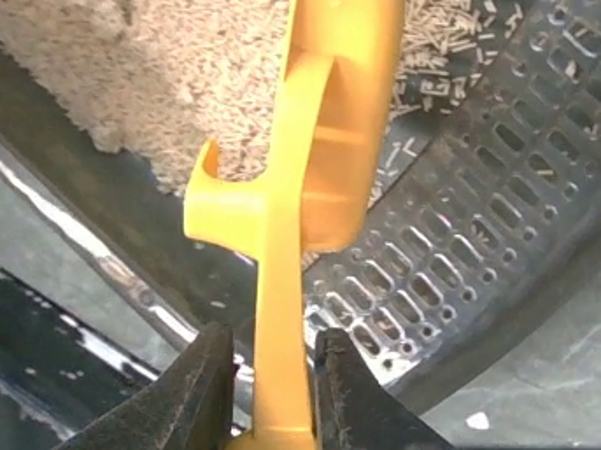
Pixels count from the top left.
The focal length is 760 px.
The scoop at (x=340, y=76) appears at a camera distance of 7 inches.
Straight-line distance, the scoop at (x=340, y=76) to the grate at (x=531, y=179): 4 inches.
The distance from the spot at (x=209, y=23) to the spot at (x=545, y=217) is 7 inches.
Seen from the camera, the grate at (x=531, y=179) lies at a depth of 10 inches.
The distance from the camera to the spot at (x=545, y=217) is 10 inches.
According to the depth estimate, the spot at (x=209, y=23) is 14 inches from the camera.
